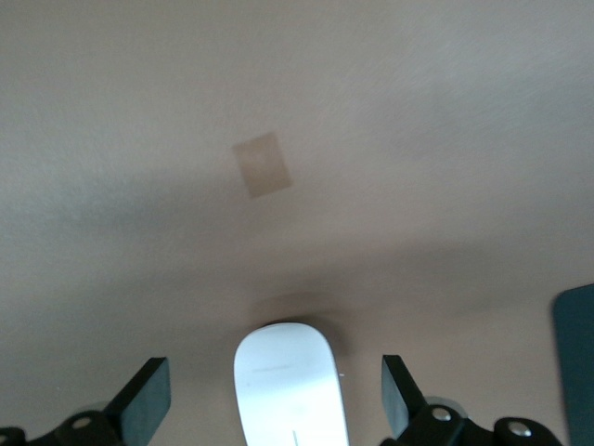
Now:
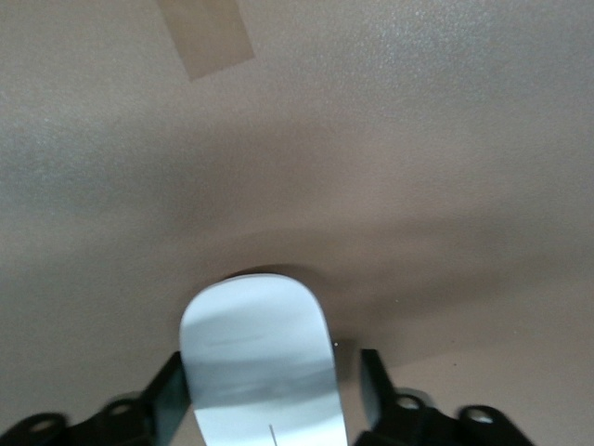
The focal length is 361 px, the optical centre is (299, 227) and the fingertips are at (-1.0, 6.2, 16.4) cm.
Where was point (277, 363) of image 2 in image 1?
[298, 381]
